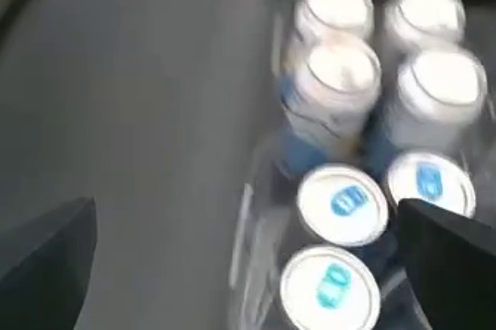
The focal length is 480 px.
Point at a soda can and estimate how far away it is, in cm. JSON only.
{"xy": [434, 105], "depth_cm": 33.9}
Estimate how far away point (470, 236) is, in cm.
8.4
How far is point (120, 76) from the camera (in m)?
0.52
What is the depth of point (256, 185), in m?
0.44
